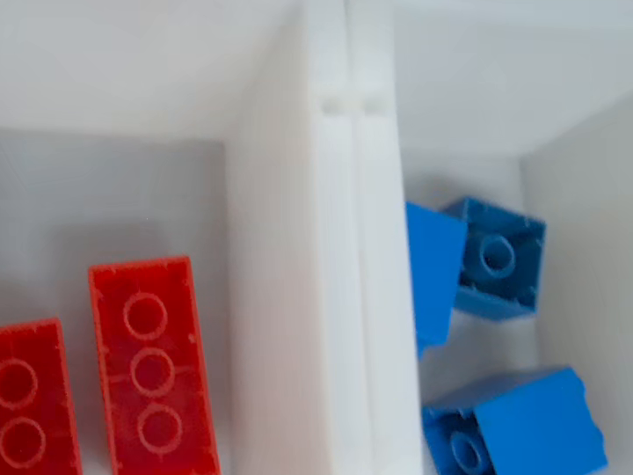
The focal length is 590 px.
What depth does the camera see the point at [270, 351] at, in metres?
It's 0.165 metres away.
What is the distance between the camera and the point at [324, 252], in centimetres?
Close to 13.9 centimetres.
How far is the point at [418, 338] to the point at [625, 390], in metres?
Straight line: 0.072 metres.
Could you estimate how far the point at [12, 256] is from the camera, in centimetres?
The depth is 18.0 centimetres.
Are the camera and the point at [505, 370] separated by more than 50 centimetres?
no
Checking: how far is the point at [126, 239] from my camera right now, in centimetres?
I'd estimate 19.7 centimetres.
